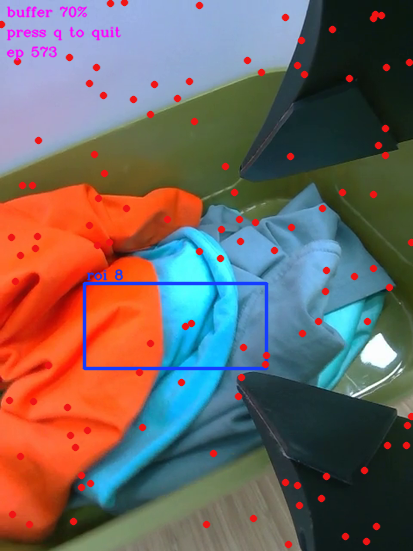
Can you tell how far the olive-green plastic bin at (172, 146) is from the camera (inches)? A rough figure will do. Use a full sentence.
The olive-green plastic bin at (172, 146) sits 12 inches from the camera.
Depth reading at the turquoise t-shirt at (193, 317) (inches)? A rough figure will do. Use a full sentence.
Along the camera's viewing axis, the turquoise t-shirt at (193, 317) is 9 inches out.
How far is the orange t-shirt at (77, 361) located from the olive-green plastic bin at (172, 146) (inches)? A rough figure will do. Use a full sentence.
A string stretched from the orange t-shirt at (77, 361) to the olive-green plastic bin at (172, 146) would measure 8 inches.
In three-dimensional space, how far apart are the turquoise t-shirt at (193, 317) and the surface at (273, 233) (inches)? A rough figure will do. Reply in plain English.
Straight-line distance, the turquoise t-shirt at (193, 317) to the surface at (273, 233): 5 inches.
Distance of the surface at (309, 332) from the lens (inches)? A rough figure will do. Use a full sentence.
Relative to the camera, the surface at (309, 332) sits at a depth of 8 inches.
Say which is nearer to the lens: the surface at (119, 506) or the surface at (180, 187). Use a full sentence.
Of the surface at (119, 506) and the surface at (180, 187), the one in front from the camera's view is the surface at (119, 506).
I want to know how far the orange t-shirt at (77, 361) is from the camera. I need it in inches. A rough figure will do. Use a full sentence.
The z-distance from the camera to the orange t-shirt at (77, 361) is 8 inches.
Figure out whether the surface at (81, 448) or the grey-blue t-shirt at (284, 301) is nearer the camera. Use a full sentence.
Looking at the grey-blue t-shirt at (284, 301) and the surface at (81, 448), what sits nearer the lens is the surface at (81, 448).
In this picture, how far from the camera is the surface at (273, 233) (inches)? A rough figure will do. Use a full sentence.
In camera coordinates, the surface at (273, 233) has a depth of 12 inches.
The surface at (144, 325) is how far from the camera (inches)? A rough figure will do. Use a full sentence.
From the look of it, the surface at (144, 325) is 8 inches from the camera.
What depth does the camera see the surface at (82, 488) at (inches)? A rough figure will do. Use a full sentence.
The surface at (82, 488) lies at roughly 7 inches from the camera.
